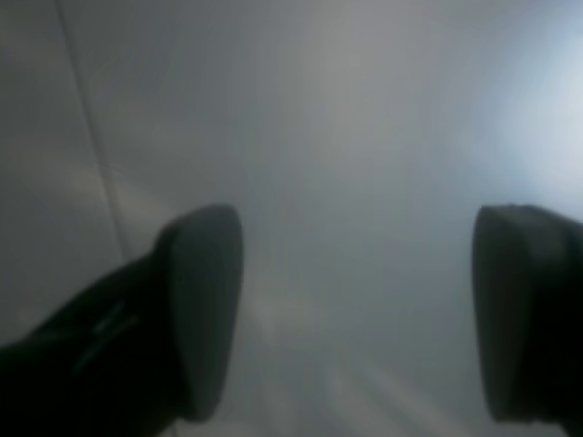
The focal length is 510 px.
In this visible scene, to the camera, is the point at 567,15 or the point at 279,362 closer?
the point at 279,362

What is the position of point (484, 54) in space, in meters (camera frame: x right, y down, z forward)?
(0.097, -0.082, 0.248)

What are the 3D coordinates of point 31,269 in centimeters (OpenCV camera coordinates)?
(-9.2, 1.9, 19.9)

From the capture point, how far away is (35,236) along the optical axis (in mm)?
204

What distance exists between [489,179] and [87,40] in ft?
0.612

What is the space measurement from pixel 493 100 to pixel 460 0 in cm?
6.3

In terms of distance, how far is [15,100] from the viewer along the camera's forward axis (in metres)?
0.230

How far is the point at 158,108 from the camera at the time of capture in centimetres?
23.0

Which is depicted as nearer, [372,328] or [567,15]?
[372,328]

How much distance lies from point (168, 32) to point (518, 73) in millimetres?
167

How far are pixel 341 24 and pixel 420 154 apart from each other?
79 mm

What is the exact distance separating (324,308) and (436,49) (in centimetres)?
14.3

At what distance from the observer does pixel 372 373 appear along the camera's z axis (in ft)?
0.594

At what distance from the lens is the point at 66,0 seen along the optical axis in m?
0.254

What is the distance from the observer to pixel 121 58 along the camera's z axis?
24.1 cm

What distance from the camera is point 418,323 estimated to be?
189mm

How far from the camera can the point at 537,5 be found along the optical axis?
0.264 meters

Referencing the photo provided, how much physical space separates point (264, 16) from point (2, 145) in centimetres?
12.5

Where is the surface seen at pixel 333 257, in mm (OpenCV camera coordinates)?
(17, 16, 201)

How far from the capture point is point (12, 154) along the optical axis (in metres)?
0.219
